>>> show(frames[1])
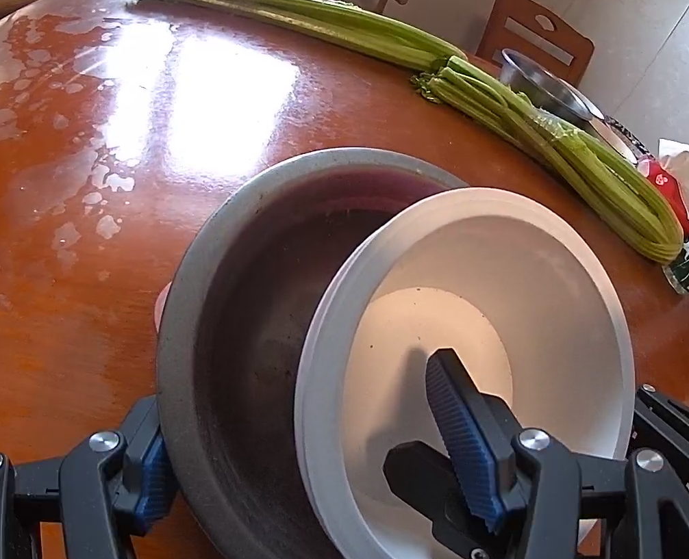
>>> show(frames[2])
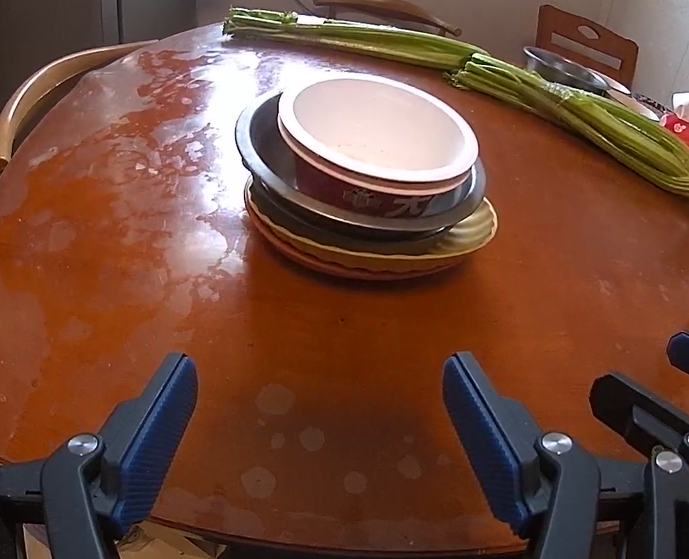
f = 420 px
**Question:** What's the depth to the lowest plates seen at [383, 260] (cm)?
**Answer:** 20.4 centimetres

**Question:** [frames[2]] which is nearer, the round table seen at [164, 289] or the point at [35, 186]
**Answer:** the round table seen at [164, 289]

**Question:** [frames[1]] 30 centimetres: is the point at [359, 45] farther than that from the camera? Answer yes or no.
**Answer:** yes

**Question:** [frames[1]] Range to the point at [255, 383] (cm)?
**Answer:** 11.1 centimetres

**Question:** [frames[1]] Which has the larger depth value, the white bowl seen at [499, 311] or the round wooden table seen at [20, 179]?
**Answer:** the round wooden table

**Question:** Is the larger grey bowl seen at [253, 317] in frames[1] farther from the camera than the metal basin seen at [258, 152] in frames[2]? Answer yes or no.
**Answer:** no

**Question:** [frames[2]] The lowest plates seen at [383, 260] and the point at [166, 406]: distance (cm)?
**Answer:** 13.5 centimetres

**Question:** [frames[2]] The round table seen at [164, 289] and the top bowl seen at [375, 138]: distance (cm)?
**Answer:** 15.5 centimetres

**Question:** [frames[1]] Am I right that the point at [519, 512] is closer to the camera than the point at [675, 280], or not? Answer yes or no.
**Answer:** yes

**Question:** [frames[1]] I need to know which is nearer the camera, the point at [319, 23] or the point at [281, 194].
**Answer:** the point at [281, 194]

